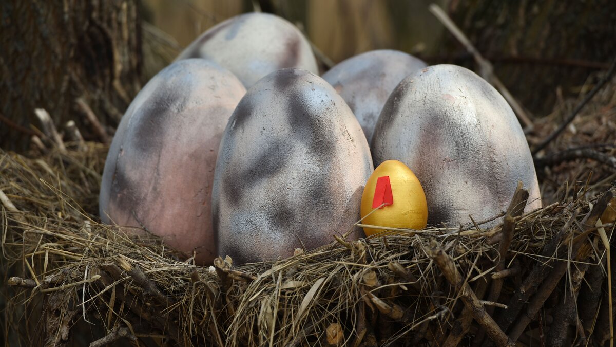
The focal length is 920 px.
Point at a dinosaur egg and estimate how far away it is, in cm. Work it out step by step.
Pixel: (171, 156)
Opposite edges: (153, 233), (195, 59)
Size in pixels = √((195 - 153)² + (233 - 59)²) = 179 px
Physical size ≈ 17.2 cm
Depth = focal length × physical size / size in pixels = 920 × 17.2 / 179 = 88.4 cm
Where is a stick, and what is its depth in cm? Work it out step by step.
Pixel: (505, 242)
Opposite edges: (480, 341), (520, 181)
Size in pixels = √((520 - 480)² + (341 - 181)²) = 165 px
Physical size ≈ 12.8 cm
Depth = focal length × physical size / size in pixels = 920 × 12.8 / 165 = 71.4 cm
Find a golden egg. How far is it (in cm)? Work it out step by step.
Pixel: (401, 202)
Opposite edges: (393, 227), (394, 160)
Size in pixels = √((394 - 393)² + (227 - 160)²) = 67 px
Physical size ≈ 5.7 cm
Depth = focal length × physical size / size in pixels = 920 × 5.7 / 67 = 78.3 cm
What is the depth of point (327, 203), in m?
0.79
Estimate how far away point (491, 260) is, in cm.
70.2
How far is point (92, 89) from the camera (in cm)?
117.6
